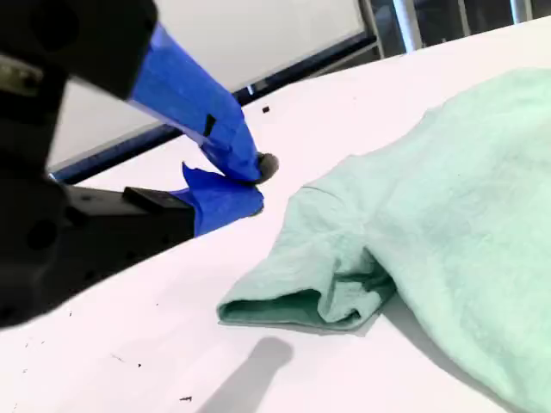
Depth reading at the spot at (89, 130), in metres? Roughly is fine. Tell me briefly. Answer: Depth: 0.78 m.
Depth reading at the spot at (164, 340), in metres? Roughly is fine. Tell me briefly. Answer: 0.17 m.
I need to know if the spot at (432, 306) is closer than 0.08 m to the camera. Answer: no
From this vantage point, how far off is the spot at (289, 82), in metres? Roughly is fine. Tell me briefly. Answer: Roughly 1.00 m.
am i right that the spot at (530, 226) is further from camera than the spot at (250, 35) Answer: no
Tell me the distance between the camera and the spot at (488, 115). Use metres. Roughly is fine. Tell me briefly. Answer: Maybe 0.22 m.
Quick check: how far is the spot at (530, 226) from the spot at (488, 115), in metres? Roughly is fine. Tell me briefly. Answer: Around 0.11 m, point to point.
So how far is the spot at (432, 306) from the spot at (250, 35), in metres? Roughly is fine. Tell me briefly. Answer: About 0.93 m, straight-line.
